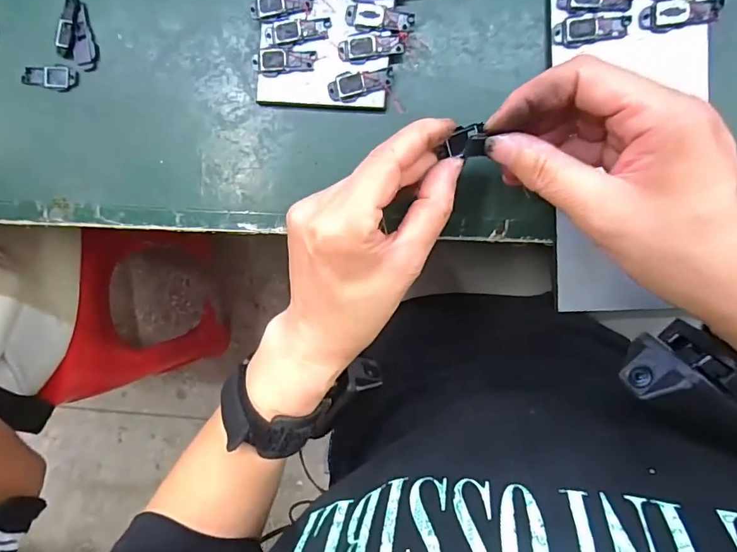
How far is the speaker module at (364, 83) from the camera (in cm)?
27.8
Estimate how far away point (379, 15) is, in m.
0.270
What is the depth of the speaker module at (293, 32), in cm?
27.8
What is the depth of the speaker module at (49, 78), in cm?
31.1
